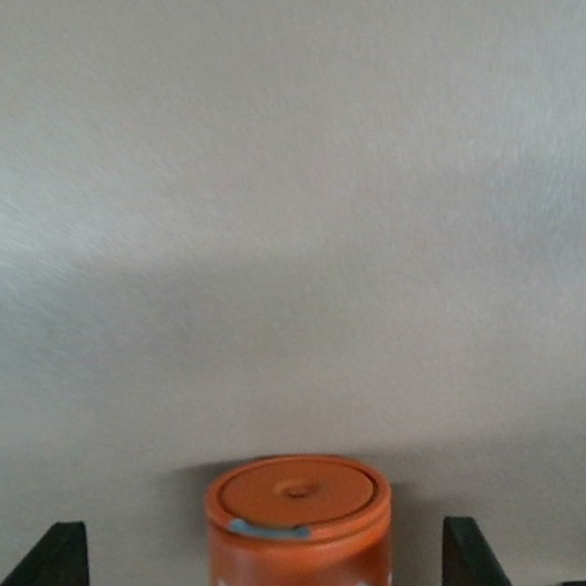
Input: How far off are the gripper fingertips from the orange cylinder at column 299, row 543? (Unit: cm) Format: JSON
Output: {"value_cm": 3.8}
